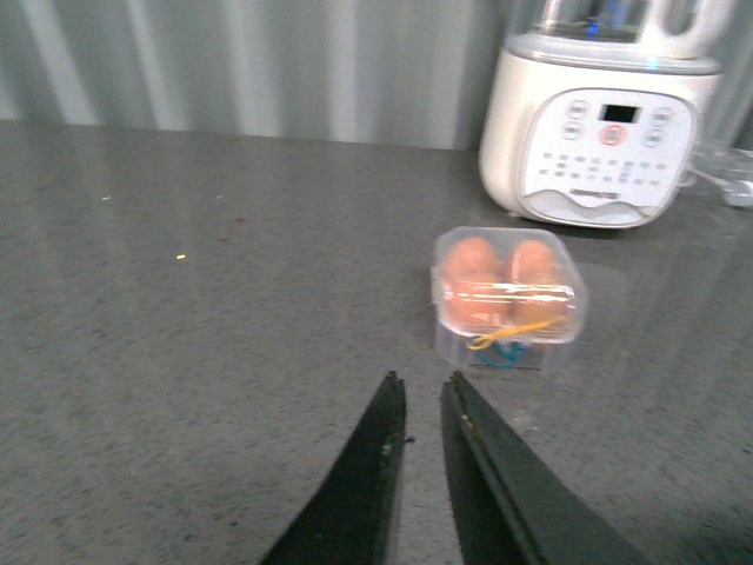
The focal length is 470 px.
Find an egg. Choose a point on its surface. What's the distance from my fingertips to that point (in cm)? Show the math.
Where the fingertips would meet: at (417, 388), depth ≈ 10.2 cm
Egg: at (477, 305), depth ≈ 31.0 cm
Ahead = object depth − fingertip depth = 31.0 − 10.2 = 20.8 cm
Right of the fingertips ≈ 5.8 cm
Down from the fingertips ≈ -1.1 cm
Distance = √(ahead² + right² + down²) = √(20.8² + 5.8² + (-1.1)²) = 21.6 cm
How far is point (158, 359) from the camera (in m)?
0.327
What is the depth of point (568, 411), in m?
0.304
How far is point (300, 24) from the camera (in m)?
0.657
